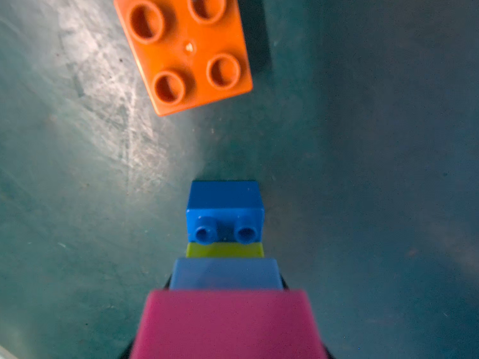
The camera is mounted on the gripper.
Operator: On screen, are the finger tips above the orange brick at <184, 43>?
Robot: no
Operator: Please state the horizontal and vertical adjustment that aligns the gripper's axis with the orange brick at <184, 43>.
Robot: 1.5 cm left, 8.9 cm up
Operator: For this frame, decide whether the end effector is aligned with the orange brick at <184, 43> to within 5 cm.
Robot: no
